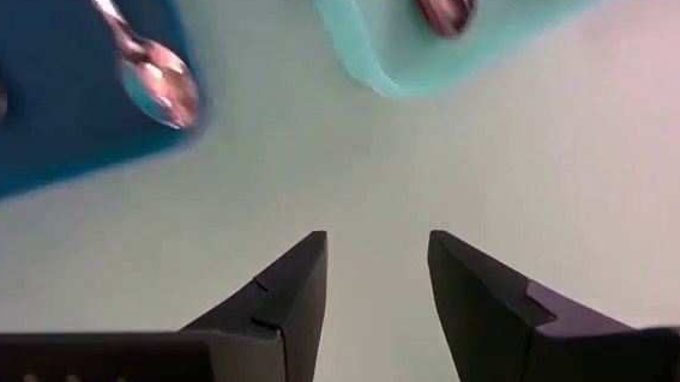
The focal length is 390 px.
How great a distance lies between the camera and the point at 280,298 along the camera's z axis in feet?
0.221

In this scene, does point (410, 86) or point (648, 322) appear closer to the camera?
point (410, 86)

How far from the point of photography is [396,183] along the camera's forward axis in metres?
0.234

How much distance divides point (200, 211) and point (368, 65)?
0.121 meters

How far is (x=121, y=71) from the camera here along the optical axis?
19.1 cm

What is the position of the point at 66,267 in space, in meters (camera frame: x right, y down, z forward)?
(-0.140, 0.039, 0.202)

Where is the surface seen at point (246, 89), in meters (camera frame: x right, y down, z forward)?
(-0.049, -0.054, 0.207)

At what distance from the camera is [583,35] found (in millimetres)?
243

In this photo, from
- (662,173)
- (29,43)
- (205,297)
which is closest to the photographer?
(29,43)

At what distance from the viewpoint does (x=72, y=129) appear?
0.626 feet

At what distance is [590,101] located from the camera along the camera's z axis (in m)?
0.252

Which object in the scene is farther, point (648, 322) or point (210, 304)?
point (648, 322)

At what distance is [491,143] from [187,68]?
180 millimetres

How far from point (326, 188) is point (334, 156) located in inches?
0.75

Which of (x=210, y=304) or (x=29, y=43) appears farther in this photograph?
(x=210, y=304)

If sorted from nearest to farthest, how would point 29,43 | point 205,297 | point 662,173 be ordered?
point 29,43
point 205,297
point 662,173

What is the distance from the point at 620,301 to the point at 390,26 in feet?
0.871

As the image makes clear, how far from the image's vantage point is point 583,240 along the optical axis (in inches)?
10.67

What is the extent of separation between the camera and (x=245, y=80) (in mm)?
206

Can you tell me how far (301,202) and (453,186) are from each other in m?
0.095

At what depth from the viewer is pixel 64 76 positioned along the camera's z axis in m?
0.186

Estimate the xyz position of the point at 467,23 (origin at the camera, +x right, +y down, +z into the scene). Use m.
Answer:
(0.067, -0.089, 0.203)

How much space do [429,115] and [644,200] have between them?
0.602ft
